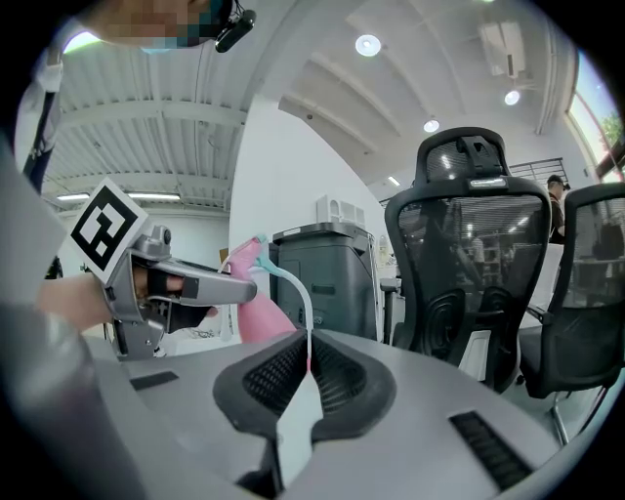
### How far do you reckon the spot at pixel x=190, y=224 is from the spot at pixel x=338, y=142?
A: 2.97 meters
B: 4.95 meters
B

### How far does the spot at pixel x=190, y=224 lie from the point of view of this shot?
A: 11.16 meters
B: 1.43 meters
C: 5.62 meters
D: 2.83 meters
D

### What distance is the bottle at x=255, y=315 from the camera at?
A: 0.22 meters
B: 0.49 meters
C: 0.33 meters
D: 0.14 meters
D

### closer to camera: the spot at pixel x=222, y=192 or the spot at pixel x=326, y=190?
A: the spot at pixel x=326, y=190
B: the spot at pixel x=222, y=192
A

